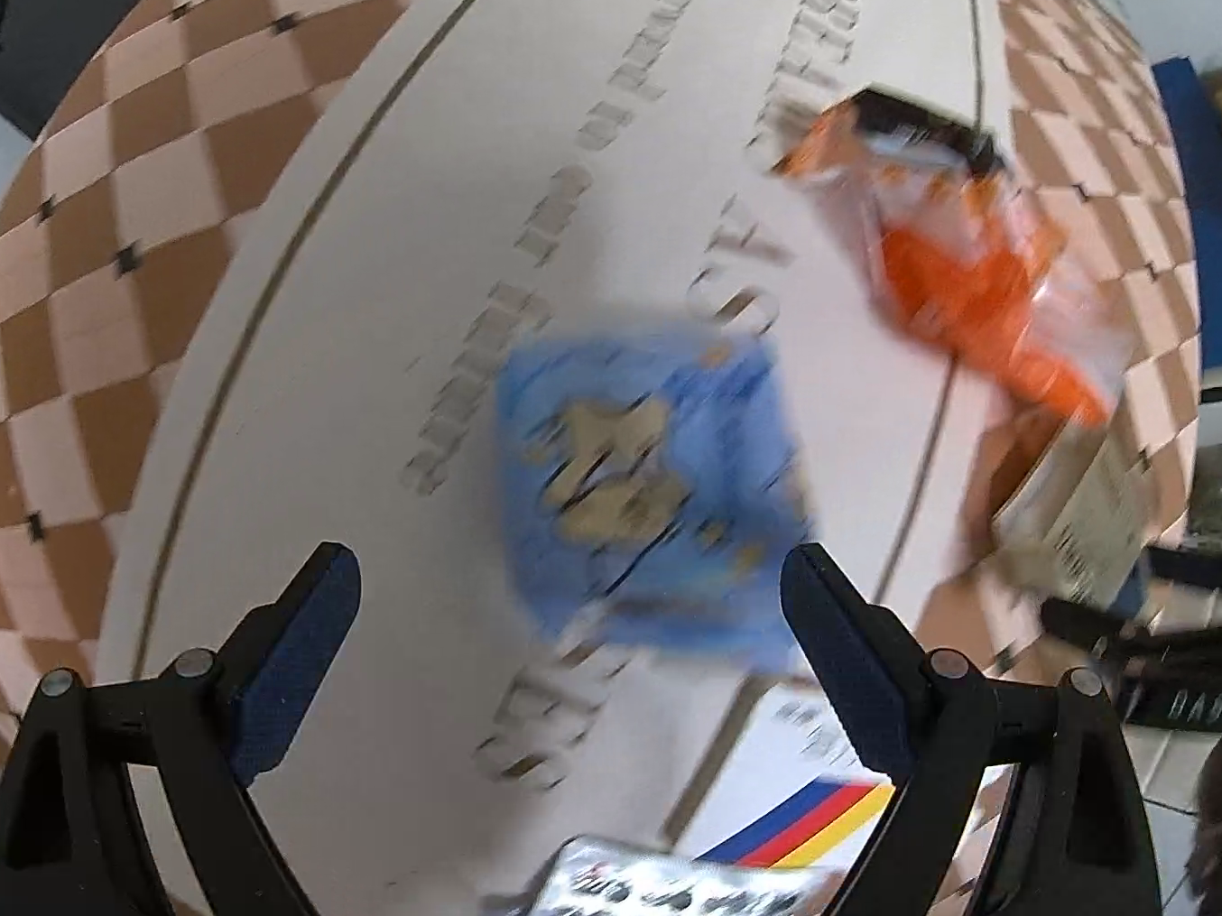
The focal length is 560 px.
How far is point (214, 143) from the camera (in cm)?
17.2
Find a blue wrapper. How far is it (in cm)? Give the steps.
Pixel: (654, 512)
Edge pixels: (504, 513), (803, 495)
Apparent size = √((803 - 504)² + (513 - 495)²) = 300 px
Actual size ≈ 8.0 cm
Depth = focal length · actual size / apparent size = 560 · 8.0 / 300 = 14.9 cm
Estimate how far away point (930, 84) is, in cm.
19.6
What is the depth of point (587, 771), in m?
0.14
